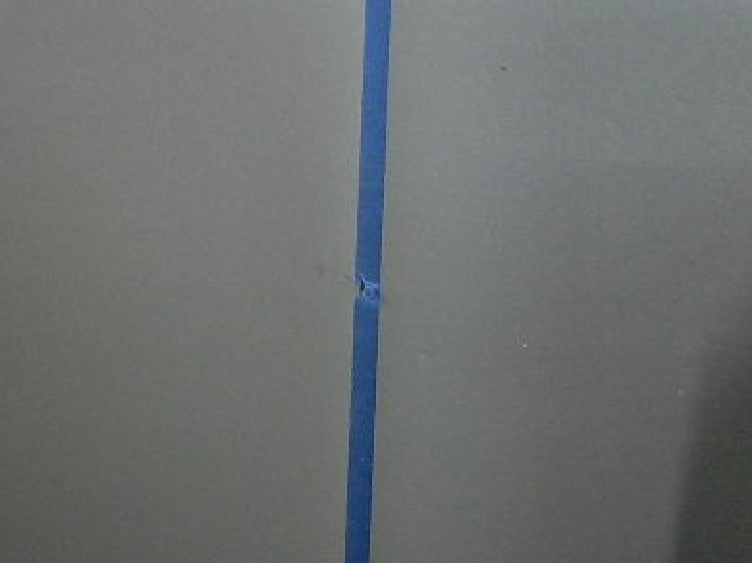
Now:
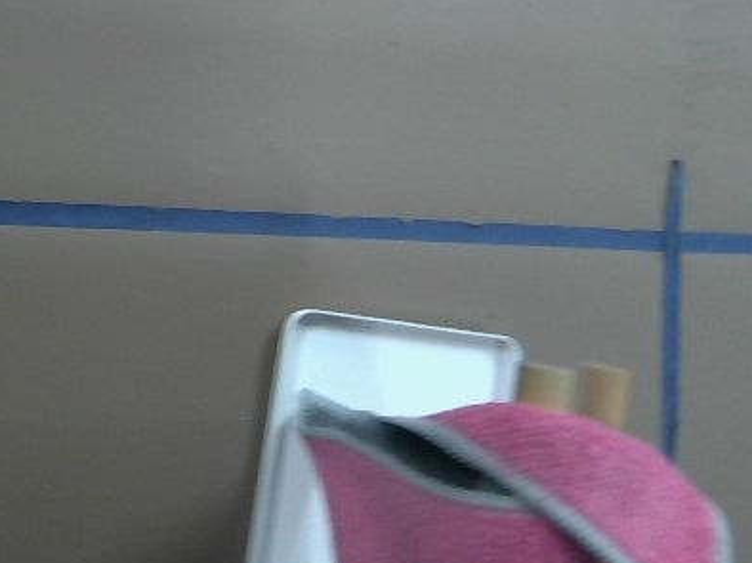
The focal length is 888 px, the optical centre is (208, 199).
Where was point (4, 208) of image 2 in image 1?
out of view
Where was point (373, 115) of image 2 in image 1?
out of view
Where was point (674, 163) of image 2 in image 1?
out of view
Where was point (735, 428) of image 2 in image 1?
out of view
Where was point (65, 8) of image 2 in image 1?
out of view
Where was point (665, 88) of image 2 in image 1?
out of view
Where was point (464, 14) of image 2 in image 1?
out of view
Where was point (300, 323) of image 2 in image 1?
out of view
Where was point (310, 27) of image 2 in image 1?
out of view
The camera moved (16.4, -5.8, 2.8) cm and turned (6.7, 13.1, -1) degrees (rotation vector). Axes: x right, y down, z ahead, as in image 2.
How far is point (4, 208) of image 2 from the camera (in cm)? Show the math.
In image 1: out of view, so can't triangulate
Depth by eye: about 35.3 cm
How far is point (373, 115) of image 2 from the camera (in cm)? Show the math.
In image 1: out of view, so can't triangulate
Depth by eye: about 38.9 cm
